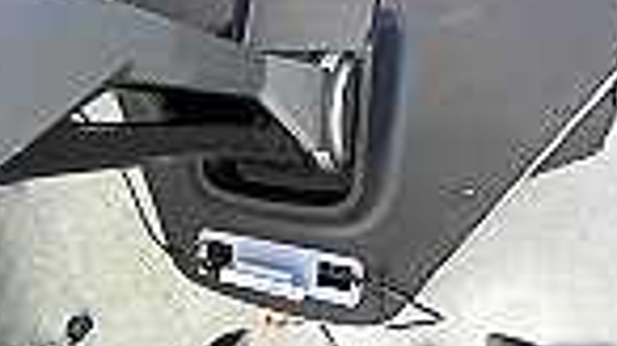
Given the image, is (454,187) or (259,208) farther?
(259,208)

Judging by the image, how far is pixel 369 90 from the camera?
0.387 meters

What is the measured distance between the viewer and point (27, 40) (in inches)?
5.56

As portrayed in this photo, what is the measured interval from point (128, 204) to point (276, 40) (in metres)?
0.727

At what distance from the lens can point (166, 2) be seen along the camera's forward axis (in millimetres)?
529

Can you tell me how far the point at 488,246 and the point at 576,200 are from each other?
0.159 metres

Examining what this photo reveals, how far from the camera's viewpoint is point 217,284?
1.677ft

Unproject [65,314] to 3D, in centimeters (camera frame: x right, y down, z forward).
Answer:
(-73.4, 42.9, 118.3)

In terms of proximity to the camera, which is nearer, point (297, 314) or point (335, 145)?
point (335, 145)

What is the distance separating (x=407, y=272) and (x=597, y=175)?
1.380 feet

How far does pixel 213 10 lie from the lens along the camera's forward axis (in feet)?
1.658

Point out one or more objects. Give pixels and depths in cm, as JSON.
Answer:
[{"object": "similar pale metal fitting", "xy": [276, 267], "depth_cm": 45.8}]

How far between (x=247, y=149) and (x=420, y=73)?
0.195m

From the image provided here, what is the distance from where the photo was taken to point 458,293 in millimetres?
697

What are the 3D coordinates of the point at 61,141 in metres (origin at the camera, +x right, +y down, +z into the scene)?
(-0.113, -0.015, 0.177)

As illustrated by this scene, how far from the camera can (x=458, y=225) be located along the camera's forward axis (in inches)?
14.85

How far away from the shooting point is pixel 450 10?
37.3cm

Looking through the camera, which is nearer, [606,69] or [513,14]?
[606,69]
